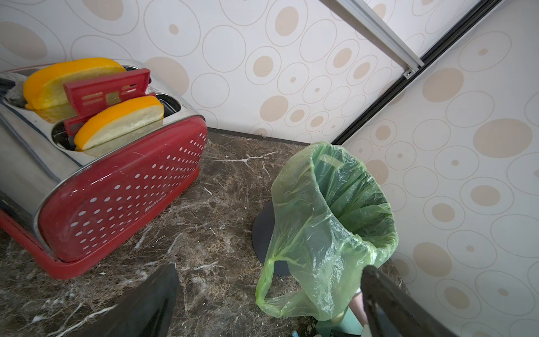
(1) The gripper tips — how far from the toaster, in metres? Reply in plain English.
Solution: About 0.21 m.
